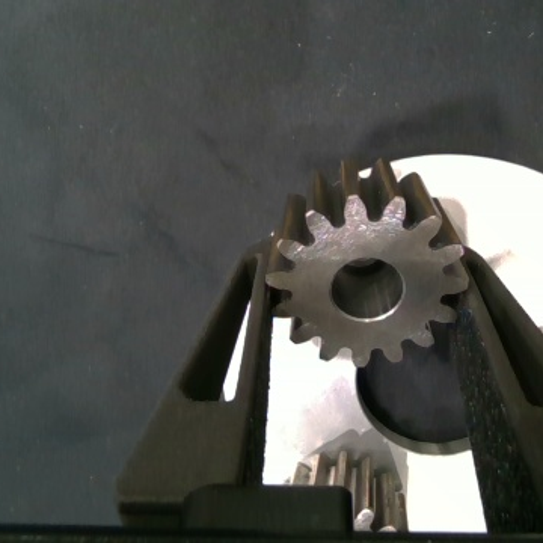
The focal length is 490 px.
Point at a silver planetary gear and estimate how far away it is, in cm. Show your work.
Location: (352, 227)
Opposite edges: (281, 314), (442, 219)
Size in pixels = √((442 − 281)² + (314 − 219)²) = 187 px
True size ≈ 4.0 cm
Depth = focal length × true size ÷ size in pixels = 490 × 4.0 ÷ 187 = 10.5 cm
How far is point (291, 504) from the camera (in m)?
0.061
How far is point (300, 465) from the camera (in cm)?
15.8
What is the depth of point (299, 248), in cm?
10.0
